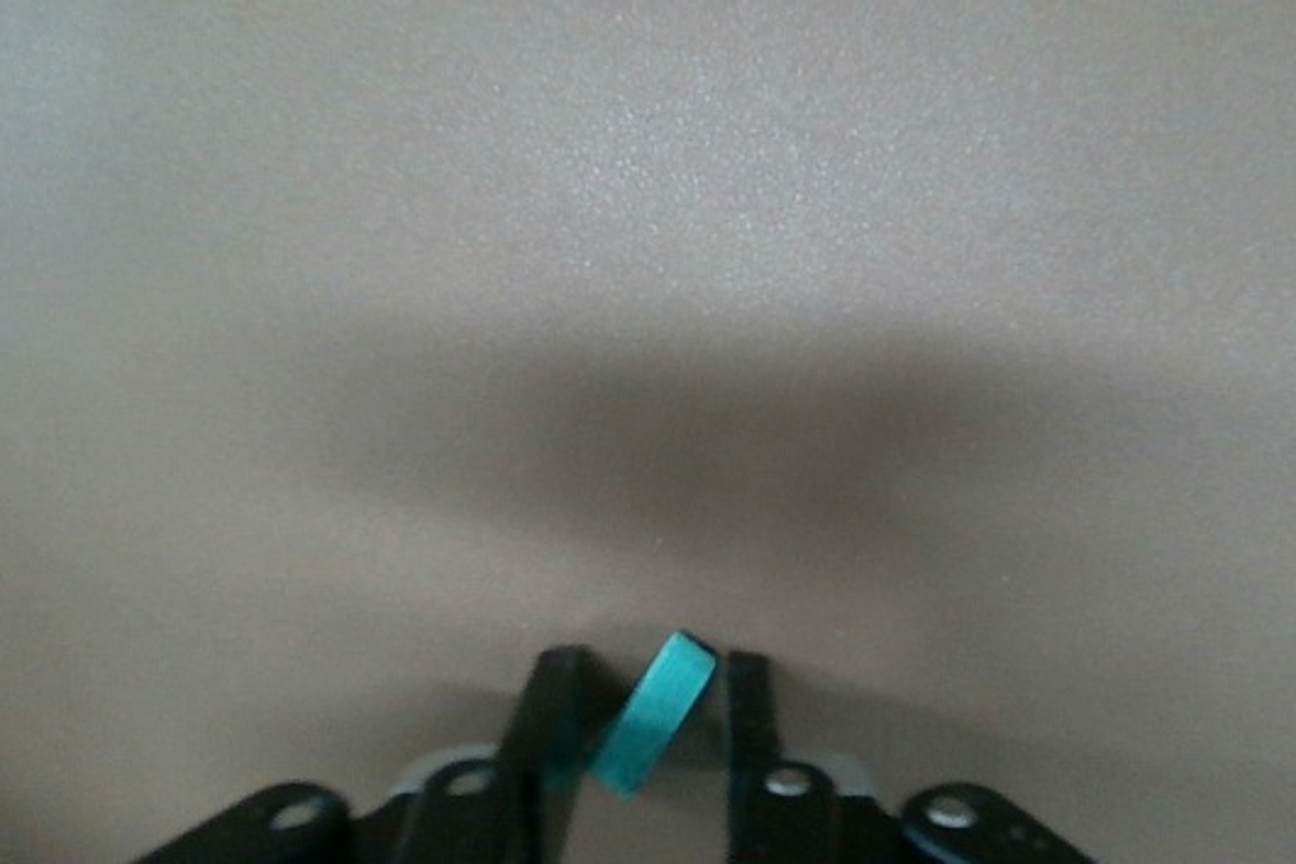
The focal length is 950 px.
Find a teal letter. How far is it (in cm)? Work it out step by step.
Position in the image: (655, 711)
Endpoints: (606, 786), (702, 642)
Apparent size = √((702 − 606)² + (786 − 642)²) = 173 px
Actual size ≈ 2.7 cm
Depth = focal length × actual size / apparent size = 950 × 2.7 / 173 = 14.8 cm
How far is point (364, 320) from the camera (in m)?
0.16
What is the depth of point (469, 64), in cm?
15.2
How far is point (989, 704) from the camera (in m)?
0.15
